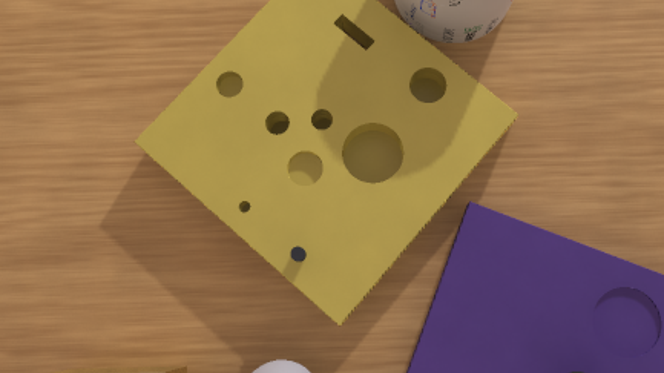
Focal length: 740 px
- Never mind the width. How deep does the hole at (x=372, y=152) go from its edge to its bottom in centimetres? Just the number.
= 1.9
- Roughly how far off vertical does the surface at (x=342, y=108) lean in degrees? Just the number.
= 90
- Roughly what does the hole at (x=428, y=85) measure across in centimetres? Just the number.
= 2.3
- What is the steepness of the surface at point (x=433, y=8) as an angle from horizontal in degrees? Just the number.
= 89
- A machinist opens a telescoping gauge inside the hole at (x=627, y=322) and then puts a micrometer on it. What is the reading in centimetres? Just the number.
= 4.1
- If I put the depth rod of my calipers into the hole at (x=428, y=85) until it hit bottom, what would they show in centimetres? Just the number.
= 2.2
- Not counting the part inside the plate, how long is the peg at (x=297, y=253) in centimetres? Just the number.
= 0.9
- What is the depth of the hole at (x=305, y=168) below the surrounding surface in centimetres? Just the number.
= 0.6
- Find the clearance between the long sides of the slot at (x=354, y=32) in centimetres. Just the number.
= 0.8
